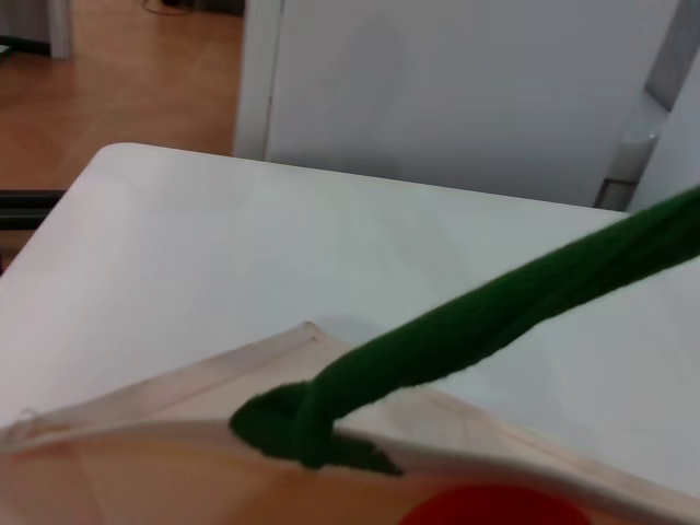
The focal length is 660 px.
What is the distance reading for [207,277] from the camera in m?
0.463

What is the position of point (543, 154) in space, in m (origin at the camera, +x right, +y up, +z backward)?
(0.204, 0.120, -0.730)

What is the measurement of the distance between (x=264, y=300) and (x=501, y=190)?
15.25 inches

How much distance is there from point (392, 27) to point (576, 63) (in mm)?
197

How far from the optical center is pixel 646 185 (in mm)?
765

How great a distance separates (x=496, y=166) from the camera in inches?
28.69

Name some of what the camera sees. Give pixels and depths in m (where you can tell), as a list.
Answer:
- white handbag [165,438]
- orange [492,506]
- white table [197,253]: 0.485 m
- dark green handle [471,324]

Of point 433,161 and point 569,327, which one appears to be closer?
point 569,327

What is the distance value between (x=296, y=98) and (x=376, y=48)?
0.298 ft

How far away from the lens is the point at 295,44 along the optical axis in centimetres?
62.3

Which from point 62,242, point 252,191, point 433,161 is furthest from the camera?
point 433,161

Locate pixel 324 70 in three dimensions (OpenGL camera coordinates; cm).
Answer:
(-3.2, 18.7, -64.0)

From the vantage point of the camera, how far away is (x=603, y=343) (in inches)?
18.61

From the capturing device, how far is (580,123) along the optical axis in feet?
2.348

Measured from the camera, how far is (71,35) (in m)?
2.320

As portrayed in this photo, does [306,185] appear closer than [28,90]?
Yes

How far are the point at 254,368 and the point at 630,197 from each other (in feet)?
1.884

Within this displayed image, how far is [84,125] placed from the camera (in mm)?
1888
